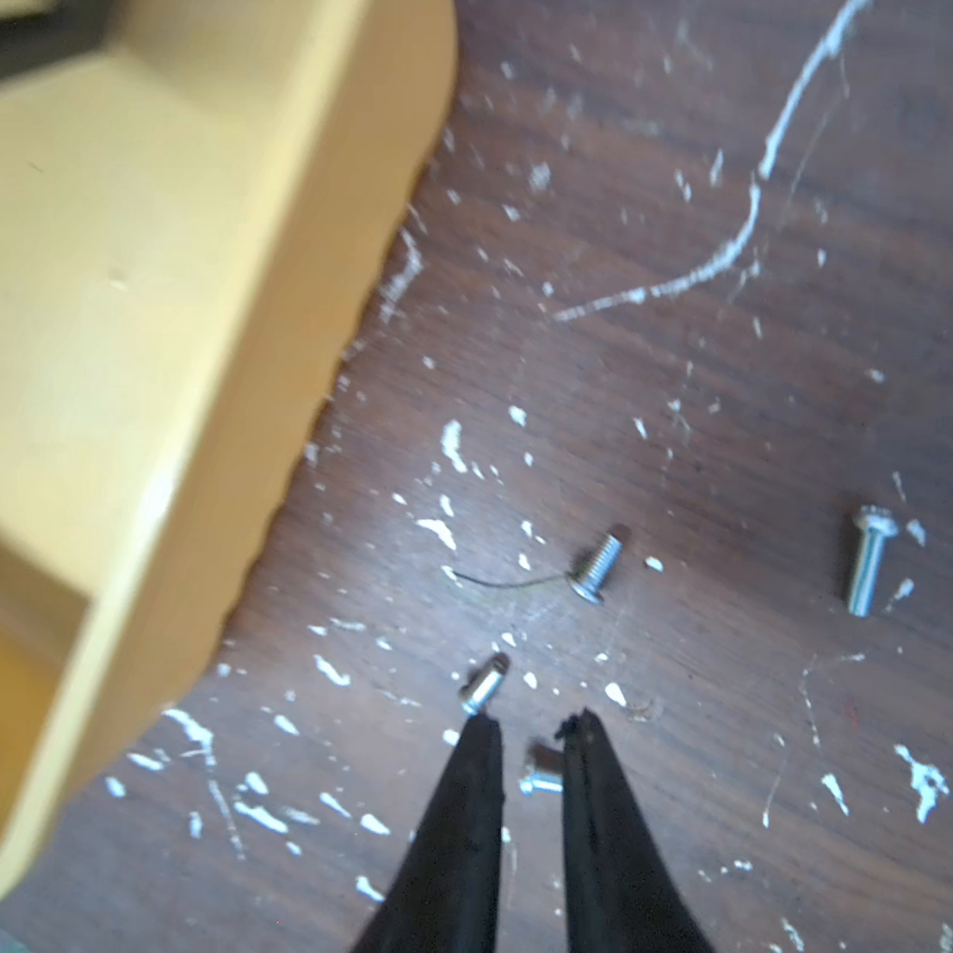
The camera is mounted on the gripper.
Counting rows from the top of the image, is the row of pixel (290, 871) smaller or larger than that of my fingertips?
Larger.
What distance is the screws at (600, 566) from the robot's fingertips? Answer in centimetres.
About 5.8 cm.
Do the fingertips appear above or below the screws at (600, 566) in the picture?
Below.
